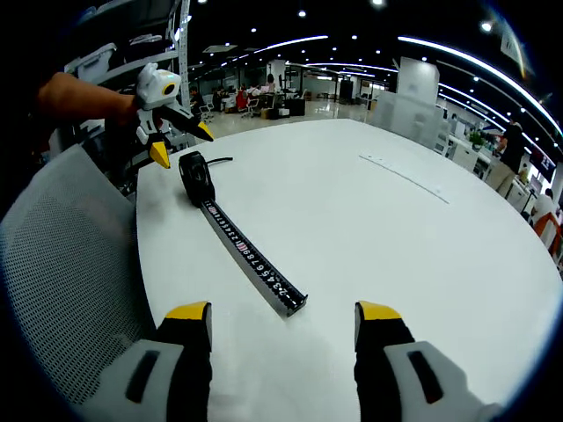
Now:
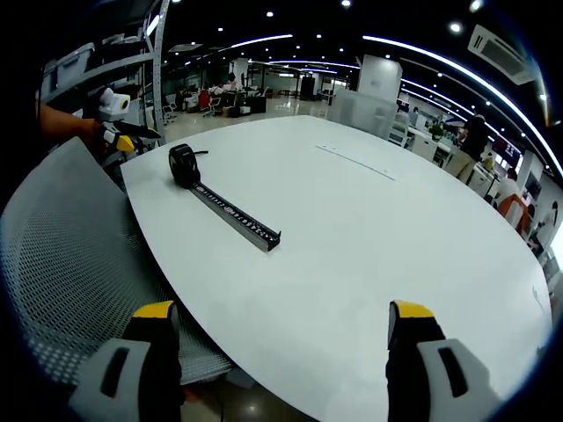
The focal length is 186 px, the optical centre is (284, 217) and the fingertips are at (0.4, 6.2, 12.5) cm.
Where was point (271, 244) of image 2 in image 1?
[293, 308]
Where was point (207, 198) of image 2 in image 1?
[218, 224]
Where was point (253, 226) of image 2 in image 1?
[271, 277]
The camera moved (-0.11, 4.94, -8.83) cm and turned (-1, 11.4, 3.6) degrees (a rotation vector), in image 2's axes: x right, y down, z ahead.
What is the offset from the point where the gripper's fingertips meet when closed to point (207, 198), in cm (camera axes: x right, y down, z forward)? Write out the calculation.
In image 1: (218, 224)
Lens distortion: too large to triangulate
Estimated depth ≈ 31.9 cm
Right of the camera ≈ -14.2 cm
Down from the camera ≈ -3.5 cm
From the fingertips = (right, down, depth) − fingertips = (-14.2, -3.5, 31.9) − (0.4, 6.2, 12.5) = (-14.6, -9.7, 19.4) cm
Between the fingers? no
